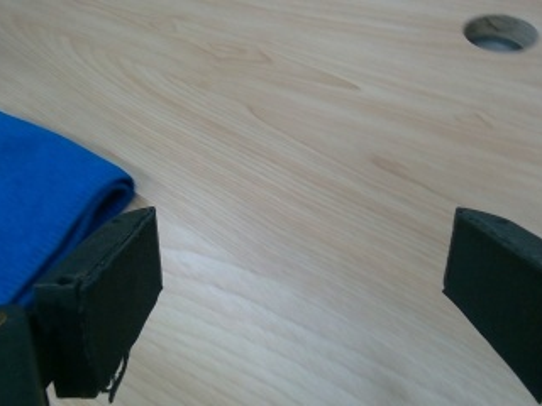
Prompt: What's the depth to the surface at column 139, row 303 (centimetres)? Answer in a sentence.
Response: In this image, the depth of the surface at column 139, row 303 is roughly 8.3 centimetres.

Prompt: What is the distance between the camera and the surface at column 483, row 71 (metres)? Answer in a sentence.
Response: Seen from the camera, the surface at column 483, row 71 lies at a depth of 0.245 metres.

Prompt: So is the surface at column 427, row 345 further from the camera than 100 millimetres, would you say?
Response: yes

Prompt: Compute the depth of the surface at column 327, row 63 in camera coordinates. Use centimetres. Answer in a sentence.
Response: Along the camera's viewing axis, the surface at column 327, row 63 is 26.8 centimetres out.

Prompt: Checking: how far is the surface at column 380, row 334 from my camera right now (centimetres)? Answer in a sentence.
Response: The surface at column 380, row 334 is at a depth of 15.7 centimetres.

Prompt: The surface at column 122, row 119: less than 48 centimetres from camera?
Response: yes

